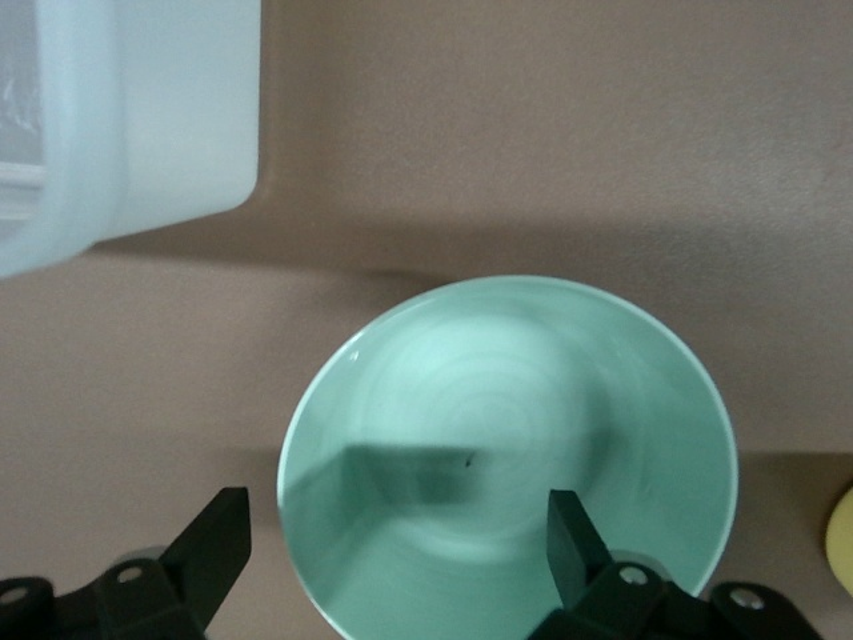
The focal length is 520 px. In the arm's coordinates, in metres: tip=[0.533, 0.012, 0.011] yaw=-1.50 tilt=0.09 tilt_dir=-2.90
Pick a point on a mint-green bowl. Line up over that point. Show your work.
Mint-green bowl: pixel (501, 390)
Where the gripper would land: (400, 499)
Gap right in the picture ≈ 0.035 m
Gap up in the picture ≈ 0.038 m
Picture right, in the arm's axes = (cos(yaw), sin(yaw)) = (cos(-1.50), sin(-1.50)) = (0.071, -0.997)
Picture up, in the arm's axes = (-sin(yaw), cos(yaw)) = (0.997, 0.071)
Move = gap right · picture right + gap up · picture up = 0.035 · (0.071, -0.997) + 0.038 · (0.997, 0.071) = (0.040, -0.032) m
Target = tip + move = (0.533, 0.012) + (0.040, -0.032) = (0.573, -0.020) m
Distance to move = √(0.040² + (-0.032)²) = 0.051 m
Lined up already (within 0.02 m)? 0.051 ≥ 0.02, so no
